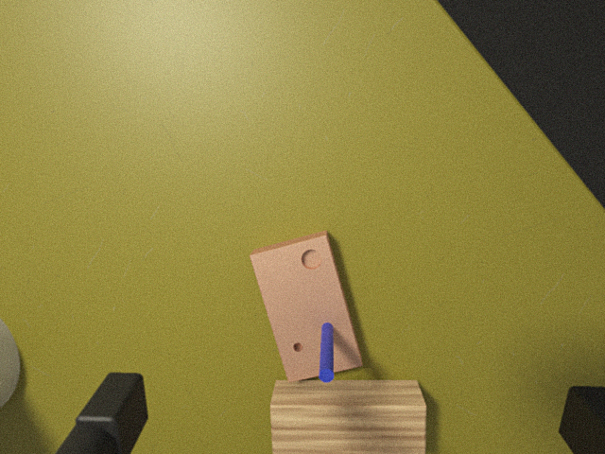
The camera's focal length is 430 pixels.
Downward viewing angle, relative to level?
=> 79°
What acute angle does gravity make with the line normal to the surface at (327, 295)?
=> 0°
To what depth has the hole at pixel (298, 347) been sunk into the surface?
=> 6 mm
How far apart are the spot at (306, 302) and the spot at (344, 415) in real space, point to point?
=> 66 mm
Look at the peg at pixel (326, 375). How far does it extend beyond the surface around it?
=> 53 mm
